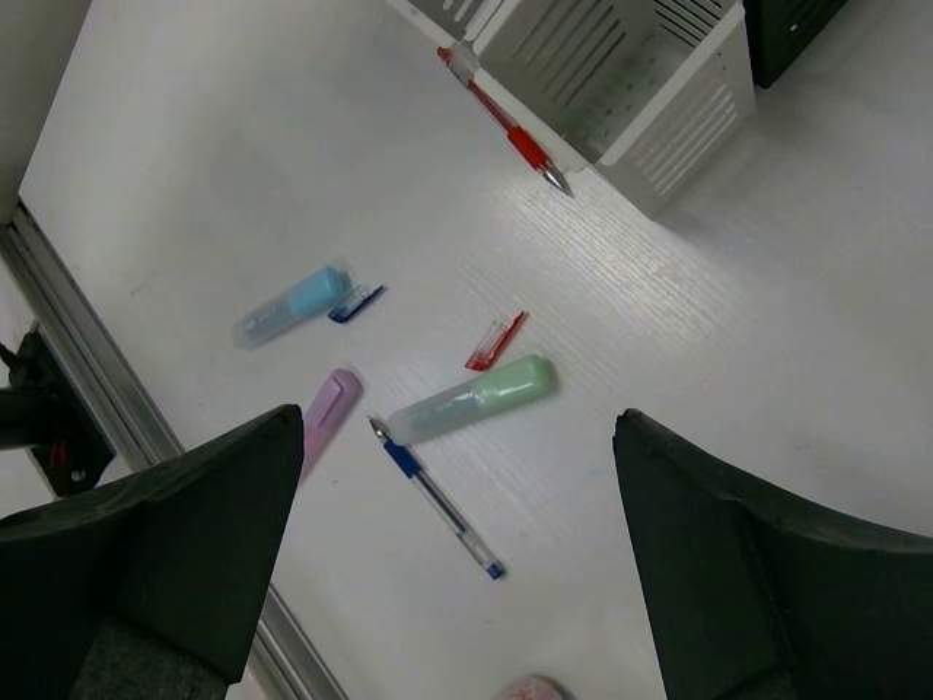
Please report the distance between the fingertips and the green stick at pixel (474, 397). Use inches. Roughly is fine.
8
